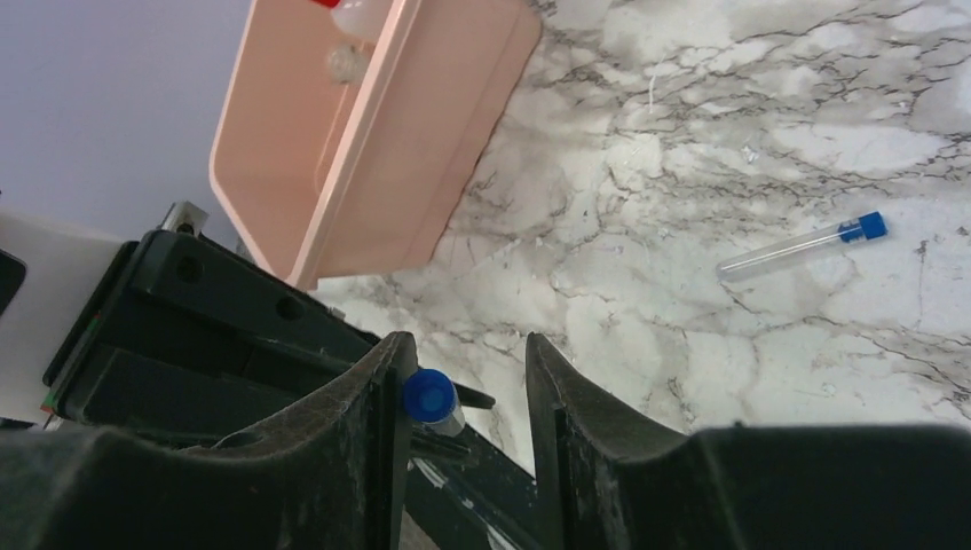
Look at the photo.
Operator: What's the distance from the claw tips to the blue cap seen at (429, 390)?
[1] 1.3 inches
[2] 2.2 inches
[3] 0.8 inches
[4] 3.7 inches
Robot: [1]
